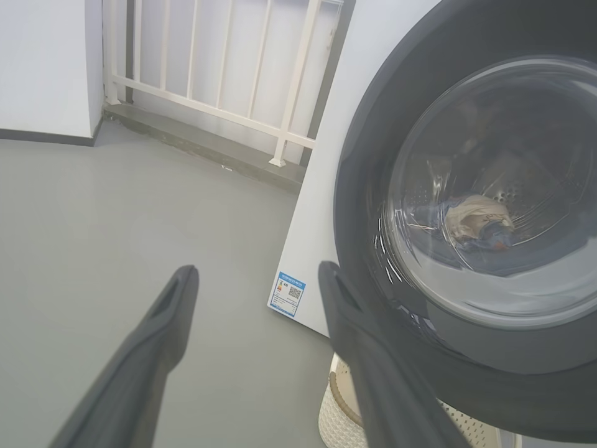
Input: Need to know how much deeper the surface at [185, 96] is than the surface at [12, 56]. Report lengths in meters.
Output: The depth gap between the surface at [12, 56] and the farther surface at [185, 96] is 0.448 m.
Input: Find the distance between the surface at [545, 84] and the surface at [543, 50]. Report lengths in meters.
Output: A straight line from the surface at [545, 84] to the surface at [543, 50] would be 0.049 m long.
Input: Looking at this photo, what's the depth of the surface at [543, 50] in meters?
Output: The estimated depth of the surface at [543, 50] from the camera is 0.406 m.
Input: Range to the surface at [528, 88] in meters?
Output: The picture puts the surface at [528, 88] at a depth of 0.445 m.
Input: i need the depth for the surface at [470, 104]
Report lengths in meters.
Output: The range from the camera to the surface at [470, 104] is 0.481 m.
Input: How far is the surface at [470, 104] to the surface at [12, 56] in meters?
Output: The direct distance between the surface at [470, 104] and the surface at [12, 56] works out to 1.712 m.
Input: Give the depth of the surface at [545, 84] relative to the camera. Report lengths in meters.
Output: The camera sees the surface at [545, 84] at a depth of 0.436 m.
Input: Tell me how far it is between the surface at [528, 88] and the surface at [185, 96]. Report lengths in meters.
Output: From the surface at [528, 88] to the surface at [185, 96] it is 1.563 m.
